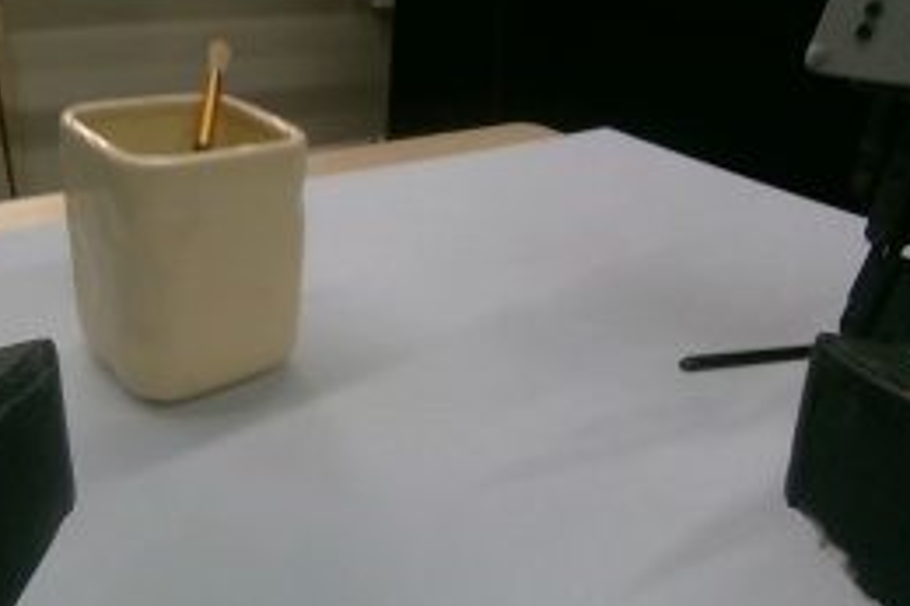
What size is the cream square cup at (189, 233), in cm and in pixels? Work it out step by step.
Physical size ~ 13.5 cm
Endpoints: (179, 94), (202, 395)
Size in pixels = sqrt((202 - 179)**2 + (395 - 94)**2) = 302 px
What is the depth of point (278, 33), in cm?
175.5
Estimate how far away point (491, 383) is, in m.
0.36
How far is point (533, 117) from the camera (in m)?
1.55
